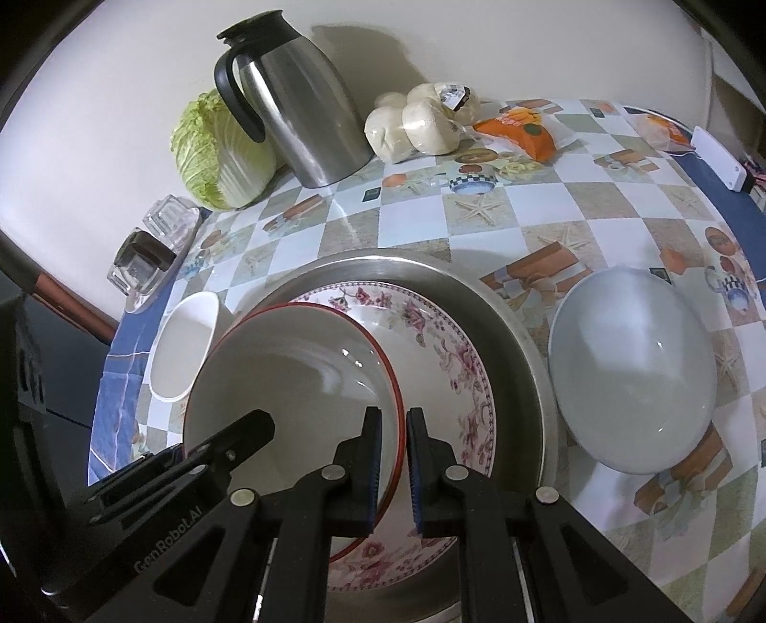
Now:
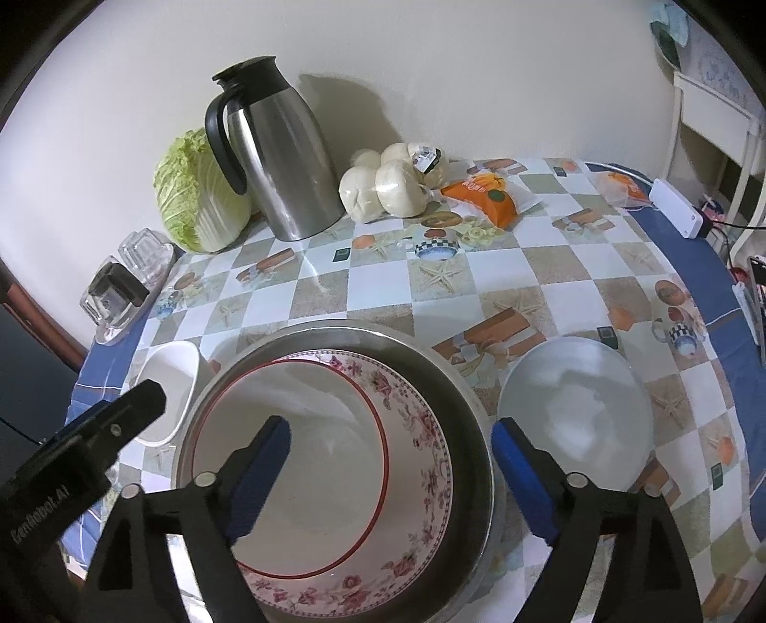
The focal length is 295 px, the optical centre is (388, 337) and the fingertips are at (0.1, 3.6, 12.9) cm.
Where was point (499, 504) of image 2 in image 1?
[550, 459]
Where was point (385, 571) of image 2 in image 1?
[411, 538]
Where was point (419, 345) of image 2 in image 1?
[457, 272]
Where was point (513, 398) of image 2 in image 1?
[563, 338]
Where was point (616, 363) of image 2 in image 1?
[675, 302]
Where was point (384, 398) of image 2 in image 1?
[417, 333]
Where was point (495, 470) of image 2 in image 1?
[547, 418]
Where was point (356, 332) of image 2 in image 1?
[384, 262]
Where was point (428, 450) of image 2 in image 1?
[468, 393]
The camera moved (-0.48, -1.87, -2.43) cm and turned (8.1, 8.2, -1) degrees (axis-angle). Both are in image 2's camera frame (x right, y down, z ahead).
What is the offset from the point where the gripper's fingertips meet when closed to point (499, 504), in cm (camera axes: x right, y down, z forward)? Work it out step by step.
Same point in image 1: (550, 459)
Lens distortion: too large to triangulate
Estimated depth ≈ 12.8 cm
Right of the camera ≈ 5.8 cm
Down from the camera ≈ 8.7 cm
Offset = (right, down, depth) − fingertips = (5.8, 8.7, 12.8) − (0.1, 3.6, 12.9) = (5.7, 5.1, -0.1) cm
Between the fingers? no
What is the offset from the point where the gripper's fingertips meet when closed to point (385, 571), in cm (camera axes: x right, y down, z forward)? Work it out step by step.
Same point in image 1: (411, 538)
Lens distortion: too large to triangulate
Estimated depth ≈ 13.0 cm
Right of the camera ≈ -0.2 cm
Down from the camera ≈ 13.4 cm
Offset = (right, down, depth) − fingertips = (-0.2, 13.4, 13.0) − (0.1, 3.6, 12.9) = (-0.3, 9.8, 0.1) cm
Between the fingers? no
